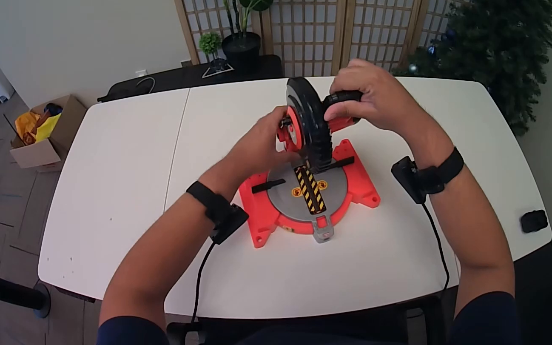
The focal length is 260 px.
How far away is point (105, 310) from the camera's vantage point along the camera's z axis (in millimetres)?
228

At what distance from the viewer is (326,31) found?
116.2 cm

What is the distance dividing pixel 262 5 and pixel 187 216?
1.013m

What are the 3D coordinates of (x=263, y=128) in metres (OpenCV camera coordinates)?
(-0.020, -0.070, 0.410)

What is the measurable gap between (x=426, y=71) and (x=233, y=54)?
91.4 cm

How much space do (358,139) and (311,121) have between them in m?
0.294

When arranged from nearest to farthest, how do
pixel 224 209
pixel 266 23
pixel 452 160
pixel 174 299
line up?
pixel 452 160 < pixel 224 209 < pixel 174 299 < pixel 266 23

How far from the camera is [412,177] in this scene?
334 mm

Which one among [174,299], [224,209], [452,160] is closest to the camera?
[452,160]

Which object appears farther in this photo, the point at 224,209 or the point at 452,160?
the point at 224,209

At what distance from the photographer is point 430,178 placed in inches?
11.61

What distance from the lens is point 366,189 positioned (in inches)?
19.03

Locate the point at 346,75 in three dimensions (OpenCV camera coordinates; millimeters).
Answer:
(84, -114, 286)

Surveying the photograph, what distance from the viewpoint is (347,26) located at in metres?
1.118

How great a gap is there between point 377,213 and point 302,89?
0.308 m

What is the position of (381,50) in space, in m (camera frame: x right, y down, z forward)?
(0.590, -0.671, 1.254)

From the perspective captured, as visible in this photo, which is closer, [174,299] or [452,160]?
[452,160]

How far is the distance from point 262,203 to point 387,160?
0.296 meters

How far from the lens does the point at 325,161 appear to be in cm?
33.8

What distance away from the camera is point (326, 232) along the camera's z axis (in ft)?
1.473

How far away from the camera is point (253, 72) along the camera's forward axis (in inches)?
46.91

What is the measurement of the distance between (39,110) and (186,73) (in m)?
1.426
